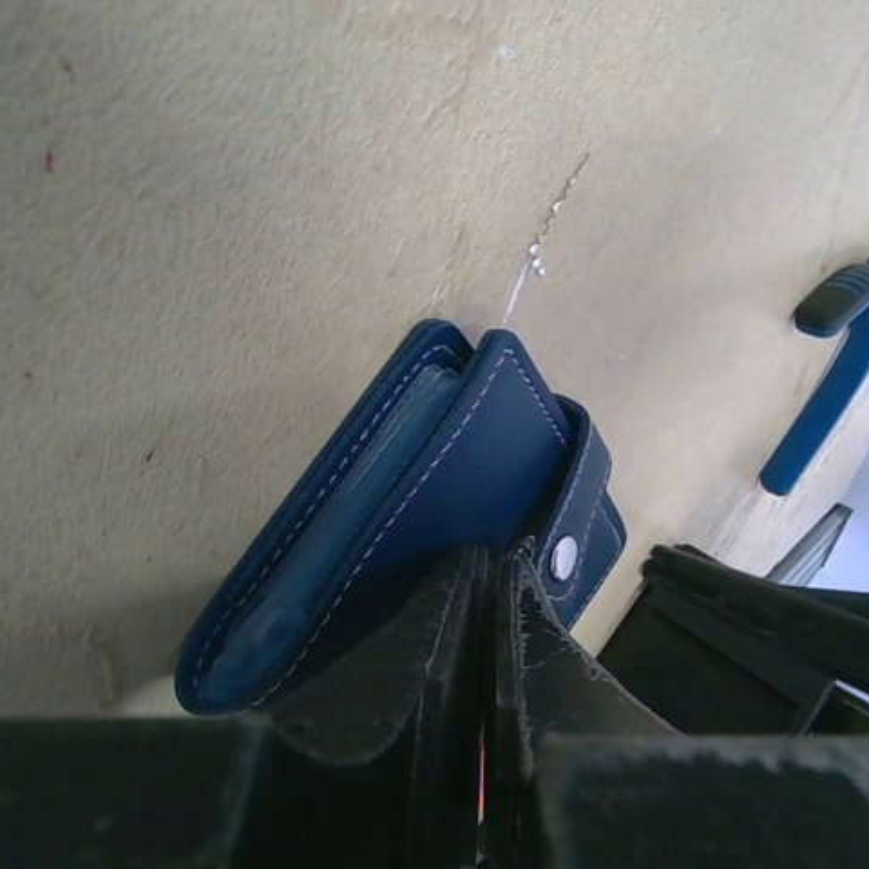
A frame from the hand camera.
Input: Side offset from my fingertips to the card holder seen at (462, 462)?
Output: Left: 4 mm
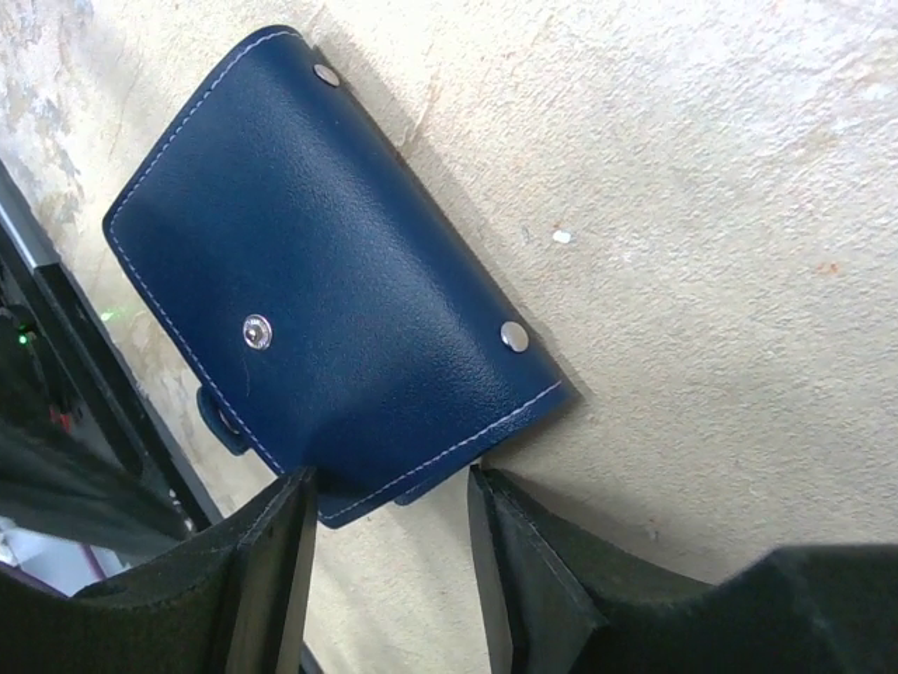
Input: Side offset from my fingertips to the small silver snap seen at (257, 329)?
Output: Left: 33 mm
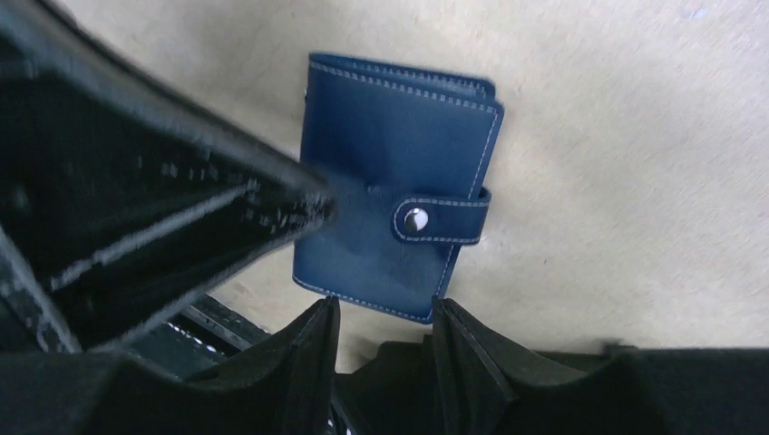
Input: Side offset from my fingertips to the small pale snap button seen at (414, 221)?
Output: Right: 12 mm
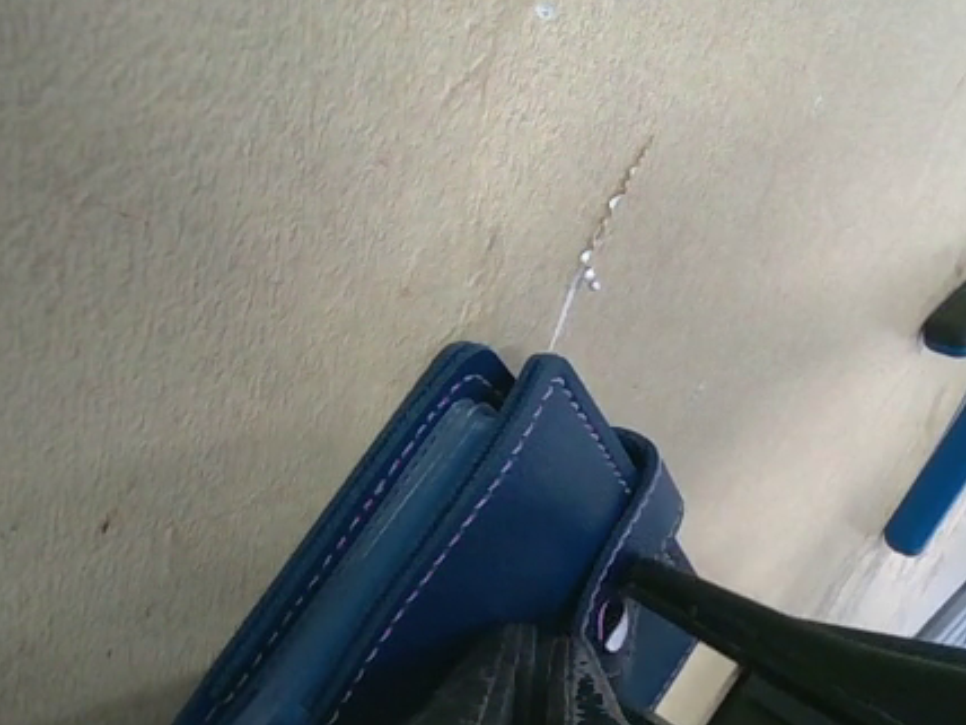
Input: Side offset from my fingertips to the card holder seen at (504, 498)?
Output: Left: 4 mm
